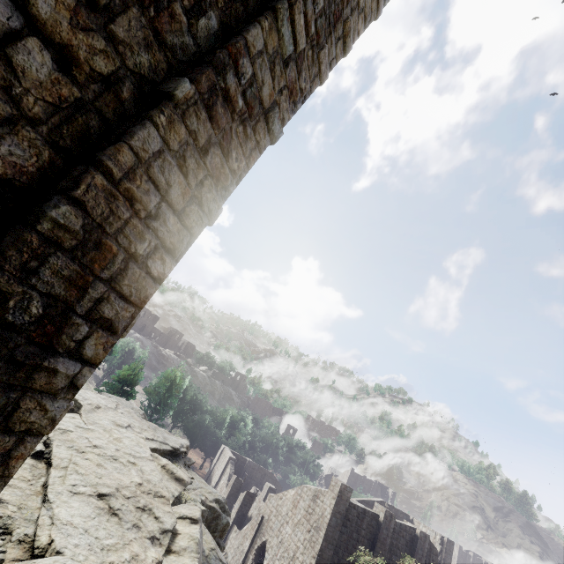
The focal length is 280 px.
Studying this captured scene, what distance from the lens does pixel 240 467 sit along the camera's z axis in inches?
1860

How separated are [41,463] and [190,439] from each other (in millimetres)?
52642

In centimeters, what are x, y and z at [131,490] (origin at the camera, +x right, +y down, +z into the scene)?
(-382, 530, 718)

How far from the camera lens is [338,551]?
2195 centimetres

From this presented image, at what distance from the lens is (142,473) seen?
26.6ft

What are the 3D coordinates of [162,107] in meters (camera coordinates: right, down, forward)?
(-1.10, -1.61, 2.60)

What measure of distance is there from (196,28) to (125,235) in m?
2.30

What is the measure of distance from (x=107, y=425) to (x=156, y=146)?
36.2ft

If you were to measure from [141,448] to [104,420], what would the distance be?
6.45 ft

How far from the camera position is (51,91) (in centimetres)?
209

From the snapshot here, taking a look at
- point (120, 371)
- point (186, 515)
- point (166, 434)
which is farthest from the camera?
point (120, 371)

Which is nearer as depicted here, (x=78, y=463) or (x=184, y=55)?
(x=184, y=55)

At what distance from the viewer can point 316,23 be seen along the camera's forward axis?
4.21 meters

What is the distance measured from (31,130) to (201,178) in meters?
1.48

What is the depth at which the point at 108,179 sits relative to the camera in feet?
7.70

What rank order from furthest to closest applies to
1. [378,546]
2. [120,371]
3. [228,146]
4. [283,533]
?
[120,371]
[283,533]
[378,546]
[228,146]

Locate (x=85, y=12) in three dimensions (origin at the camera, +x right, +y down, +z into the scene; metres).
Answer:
(-1.49, -2.03, 2.13)

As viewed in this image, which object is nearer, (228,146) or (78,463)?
(228,146)

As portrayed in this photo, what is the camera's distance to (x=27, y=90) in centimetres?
198

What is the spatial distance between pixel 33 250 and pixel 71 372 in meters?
1.17

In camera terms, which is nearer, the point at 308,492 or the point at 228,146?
the point at 228,146

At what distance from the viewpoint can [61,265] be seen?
2223mm

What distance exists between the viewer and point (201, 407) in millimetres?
57438
